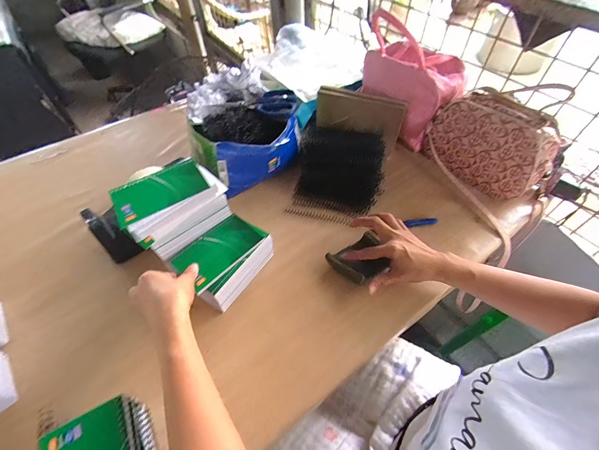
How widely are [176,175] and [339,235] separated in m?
0.292

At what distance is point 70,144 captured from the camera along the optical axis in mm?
739

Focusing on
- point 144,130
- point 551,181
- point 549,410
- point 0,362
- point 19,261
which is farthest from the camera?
point 144,130

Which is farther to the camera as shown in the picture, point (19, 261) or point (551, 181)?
point (551, 181)

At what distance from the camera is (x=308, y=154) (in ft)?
2.034

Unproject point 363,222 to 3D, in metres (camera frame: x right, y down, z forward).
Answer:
(0.109, -0.004, 0.488)

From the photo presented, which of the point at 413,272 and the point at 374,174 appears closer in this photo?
the point at 413,272

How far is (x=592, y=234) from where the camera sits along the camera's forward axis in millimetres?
624

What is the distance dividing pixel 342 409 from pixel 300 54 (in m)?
0.978

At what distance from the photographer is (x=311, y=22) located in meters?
0.924

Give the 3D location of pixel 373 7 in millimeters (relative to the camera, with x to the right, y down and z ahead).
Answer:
(199, -586, 783)

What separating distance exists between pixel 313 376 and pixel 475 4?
0.730m

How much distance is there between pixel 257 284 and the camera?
1.618 feet

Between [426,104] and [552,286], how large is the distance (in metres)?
0.419

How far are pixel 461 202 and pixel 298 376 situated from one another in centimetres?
46.5

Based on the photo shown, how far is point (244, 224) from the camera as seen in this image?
0.490m

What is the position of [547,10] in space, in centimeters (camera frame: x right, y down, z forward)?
(44.0, -38.1, 51.4)

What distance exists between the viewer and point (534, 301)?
15.50 inches

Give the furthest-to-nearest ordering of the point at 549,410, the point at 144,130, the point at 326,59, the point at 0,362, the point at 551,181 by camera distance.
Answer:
the point at 326,59 > the point at 144,130 > the point at 551,181 > the point at 0,362 > the point at 549,410

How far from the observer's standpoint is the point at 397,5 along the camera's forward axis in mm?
724

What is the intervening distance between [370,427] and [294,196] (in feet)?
1.478

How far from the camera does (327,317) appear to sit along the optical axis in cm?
45.8

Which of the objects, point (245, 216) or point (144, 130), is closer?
point (245, 216)
